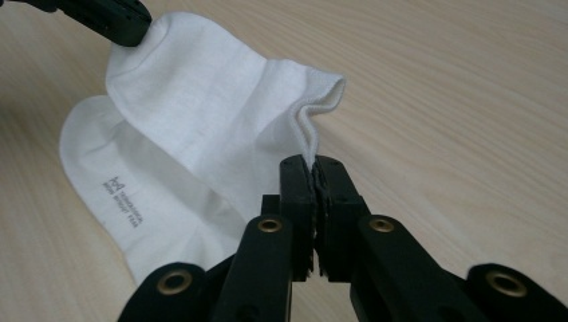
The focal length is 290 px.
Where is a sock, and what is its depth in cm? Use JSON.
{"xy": [176, 144], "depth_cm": 16.5}
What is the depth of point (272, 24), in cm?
28.3
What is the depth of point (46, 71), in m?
0.263
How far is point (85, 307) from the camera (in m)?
0.166
